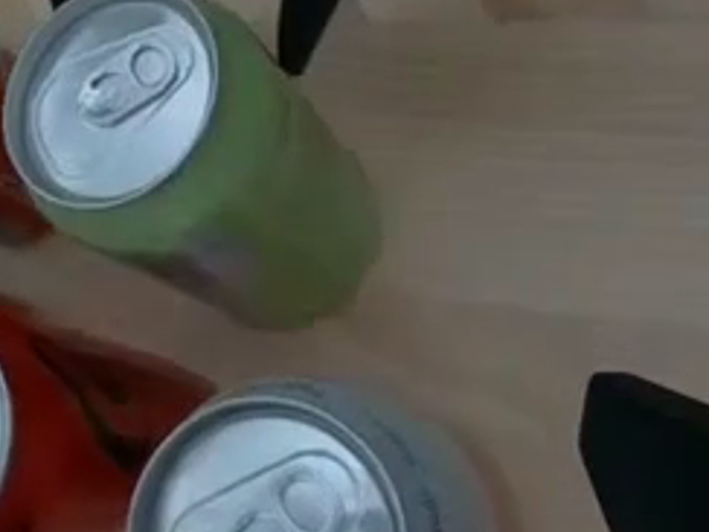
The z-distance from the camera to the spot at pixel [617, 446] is 10.8 cm.
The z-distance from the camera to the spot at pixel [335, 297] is 29.9 cm.
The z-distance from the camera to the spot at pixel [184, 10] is 20.6 cm.
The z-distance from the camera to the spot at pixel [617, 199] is 29.4 cm.
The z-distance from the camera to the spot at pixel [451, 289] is 30.0 cm.
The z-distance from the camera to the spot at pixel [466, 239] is 30.3 cm.
